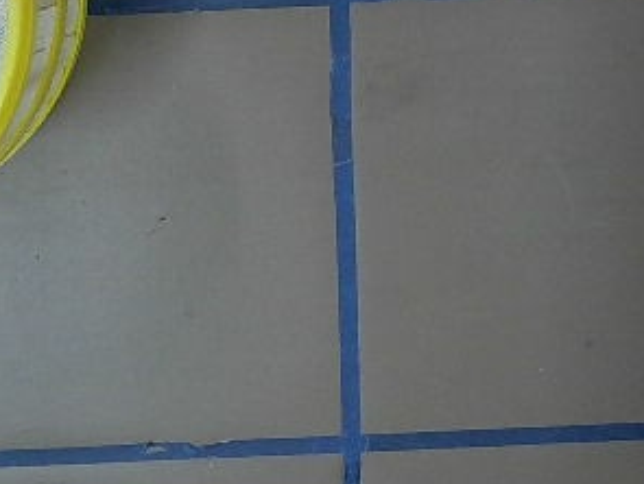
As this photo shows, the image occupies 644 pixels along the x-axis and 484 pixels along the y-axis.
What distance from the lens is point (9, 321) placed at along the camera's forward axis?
53.4 cm

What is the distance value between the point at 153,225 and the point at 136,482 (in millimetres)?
145

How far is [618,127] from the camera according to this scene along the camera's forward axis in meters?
0.51

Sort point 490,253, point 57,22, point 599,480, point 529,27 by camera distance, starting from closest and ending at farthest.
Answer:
point 57,22 → point 529,27 → point 490,253 → point 599,480

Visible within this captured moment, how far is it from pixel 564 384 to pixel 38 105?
0.31 meters

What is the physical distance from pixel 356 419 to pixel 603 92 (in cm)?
21.4

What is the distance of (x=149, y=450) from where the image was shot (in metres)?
0.56

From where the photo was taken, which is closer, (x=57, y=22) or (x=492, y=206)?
(x=57, y=22)

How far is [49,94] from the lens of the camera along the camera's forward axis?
45.1cm

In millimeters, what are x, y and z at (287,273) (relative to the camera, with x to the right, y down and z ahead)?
(-18, 16, 531)

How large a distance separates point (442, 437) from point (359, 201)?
139 millimetres

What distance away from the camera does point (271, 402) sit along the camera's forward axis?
55.1 cm

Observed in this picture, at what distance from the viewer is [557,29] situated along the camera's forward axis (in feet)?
1.62

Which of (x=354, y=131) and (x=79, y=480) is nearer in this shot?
(x=354, y=131)

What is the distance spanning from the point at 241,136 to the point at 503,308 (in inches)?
6.46

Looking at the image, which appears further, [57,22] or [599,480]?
[599,480]

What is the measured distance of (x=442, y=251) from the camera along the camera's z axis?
1.735ft

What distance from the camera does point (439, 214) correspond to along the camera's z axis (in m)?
0.52

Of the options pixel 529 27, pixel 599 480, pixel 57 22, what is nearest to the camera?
pixel 57 22

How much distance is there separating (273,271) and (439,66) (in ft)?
0.45

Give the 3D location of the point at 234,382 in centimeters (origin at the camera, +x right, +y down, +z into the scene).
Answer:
(-4.6, 7.4, 54.8)

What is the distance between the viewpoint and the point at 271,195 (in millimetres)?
518

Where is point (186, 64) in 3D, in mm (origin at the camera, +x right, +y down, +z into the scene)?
(-67, -88, 497)
